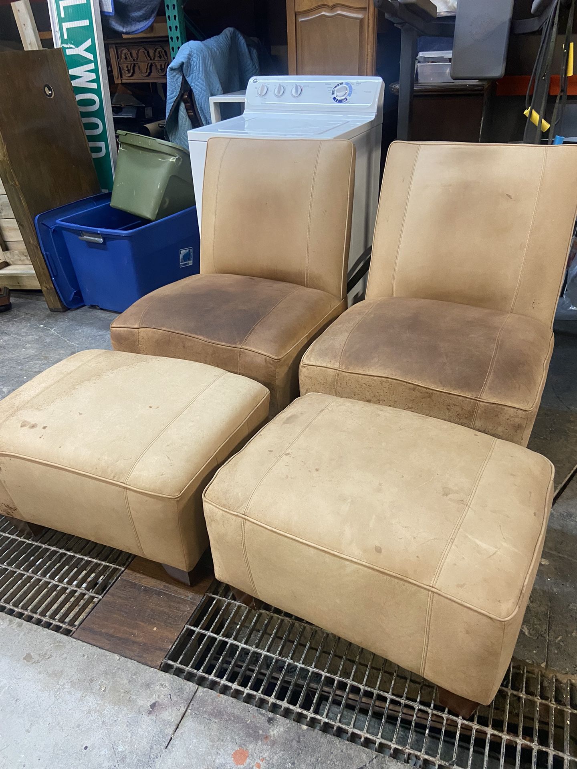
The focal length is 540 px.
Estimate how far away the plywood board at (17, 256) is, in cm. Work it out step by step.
Endpoints: (4, 258), (29, 256)
Real size: about 13.4 cm
Apparent size = sqrt((29 - 4)^2 + (258 - 256)^2) = 25 px
Depth = focal length * real size / apparent size = 540 * 13.4 / 25 = 289.4 cm
